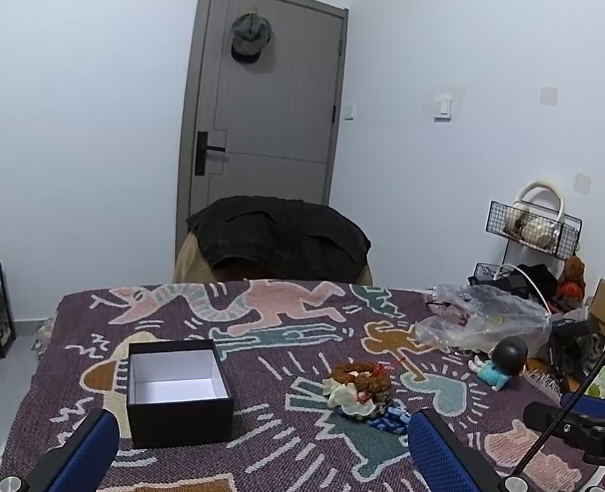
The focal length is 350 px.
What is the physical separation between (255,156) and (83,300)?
146.5cm

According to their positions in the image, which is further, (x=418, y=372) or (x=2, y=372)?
(x=2, y=372)

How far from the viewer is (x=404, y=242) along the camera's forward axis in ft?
4.908

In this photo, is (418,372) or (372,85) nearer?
(418,372)

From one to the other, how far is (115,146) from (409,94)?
1.435 metres

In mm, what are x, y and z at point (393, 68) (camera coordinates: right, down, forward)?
(464, -891, 1521)

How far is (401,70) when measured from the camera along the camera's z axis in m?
1.469

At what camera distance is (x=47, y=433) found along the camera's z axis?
24.6cm

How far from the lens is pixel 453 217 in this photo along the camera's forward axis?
4.083ft

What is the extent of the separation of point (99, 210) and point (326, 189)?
130.1 centimetres

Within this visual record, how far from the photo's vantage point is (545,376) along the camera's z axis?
489mm

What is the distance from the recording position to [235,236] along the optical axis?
33.12 inches

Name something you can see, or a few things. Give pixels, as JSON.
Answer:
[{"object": "open black box", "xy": [177, 392]}]

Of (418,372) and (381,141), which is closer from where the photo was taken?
(418,372)

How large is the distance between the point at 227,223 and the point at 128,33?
1.376m

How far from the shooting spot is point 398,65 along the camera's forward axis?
1.491 m

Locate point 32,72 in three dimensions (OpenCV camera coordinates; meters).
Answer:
(-1.307, -0.990, 1.214)

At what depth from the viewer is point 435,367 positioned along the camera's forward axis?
0.519 metres
